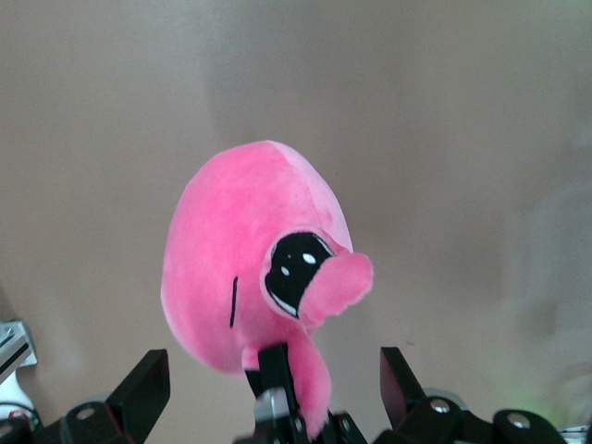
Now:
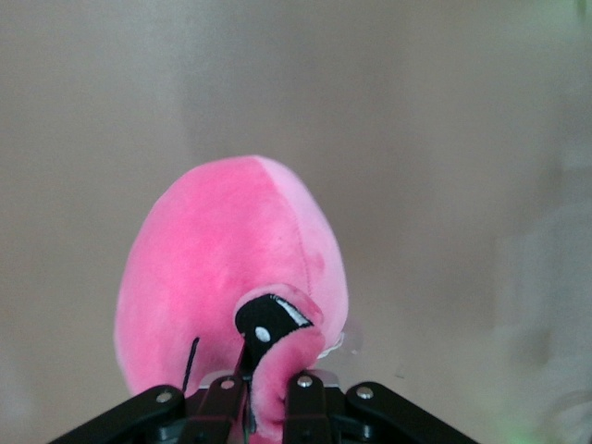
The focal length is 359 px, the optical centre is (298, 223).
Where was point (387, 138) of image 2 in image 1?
[399, 119]
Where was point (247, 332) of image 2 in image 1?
moved
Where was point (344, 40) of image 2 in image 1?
[359, 26]
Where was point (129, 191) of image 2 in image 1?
[163, 170]
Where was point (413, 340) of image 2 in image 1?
[423, 310]
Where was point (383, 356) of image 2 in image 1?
[395, 324]
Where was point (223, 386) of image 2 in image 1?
on the gripper
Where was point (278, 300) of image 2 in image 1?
moved
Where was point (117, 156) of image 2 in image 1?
[153, 138]
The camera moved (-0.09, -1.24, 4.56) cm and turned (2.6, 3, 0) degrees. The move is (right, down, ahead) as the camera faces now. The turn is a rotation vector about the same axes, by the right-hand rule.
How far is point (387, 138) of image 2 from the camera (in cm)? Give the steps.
In image 1: (399, 119)
Lens distortion: small
With the camera's turn undone = (399, 119) rotated by (-2.6, -3, 0) degrees = (378, 138)
Parallax in x = 378 - 387 = -9 px, too small to triangulate
Estimated depth ≈ 51.1 cm
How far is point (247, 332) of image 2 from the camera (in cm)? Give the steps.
In image 1: it moved, so can't triangulate
Estimated depth ≈ 14.4 cm
